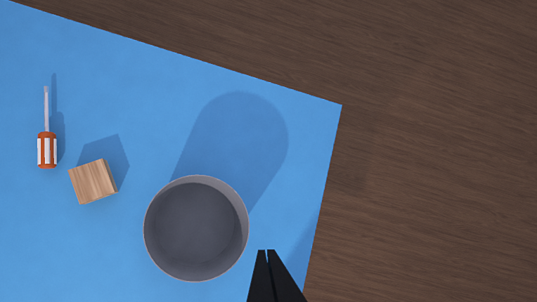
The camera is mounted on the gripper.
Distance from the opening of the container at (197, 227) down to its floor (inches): 3.3
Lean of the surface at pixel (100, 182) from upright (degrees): 90
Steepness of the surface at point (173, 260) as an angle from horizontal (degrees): 84
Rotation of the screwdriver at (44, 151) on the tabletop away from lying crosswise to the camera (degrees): 85
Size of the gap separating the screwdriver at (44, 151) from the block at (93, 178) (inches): 0.8
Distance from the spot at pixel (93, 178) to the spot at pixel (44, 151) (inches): 3.0
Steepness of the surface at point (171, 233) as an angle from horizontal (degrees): 0
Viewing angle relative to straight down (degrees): 17
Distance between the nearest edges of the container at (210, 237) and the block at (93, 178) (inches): 2.4
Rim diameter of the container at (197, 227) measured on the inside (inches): 5.2
